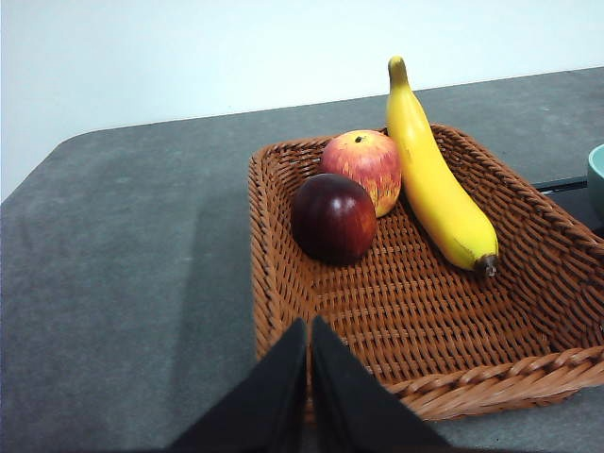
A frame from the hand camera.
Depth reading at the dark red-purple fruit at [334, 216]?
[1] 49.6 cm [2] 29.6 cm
[2] 29.6 cm
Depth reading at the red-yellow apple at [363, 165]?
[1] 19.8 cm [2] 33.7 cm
[2] 33.7 cm
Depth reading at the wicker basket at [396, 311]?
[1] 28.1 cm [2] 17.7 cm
[1] 28.1 cm
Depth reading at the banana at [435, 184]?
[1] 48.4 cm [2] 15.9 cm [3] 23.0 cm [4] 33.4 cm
[4] 33.4 cm
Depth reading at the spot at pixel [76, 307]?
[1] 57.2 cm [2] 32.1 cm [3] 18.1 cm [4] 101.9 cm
[2] 32.1 cm
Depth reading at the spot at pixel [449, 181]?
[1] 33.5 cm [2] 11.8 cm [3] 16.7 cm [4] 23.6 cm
[1] 33.5 cm
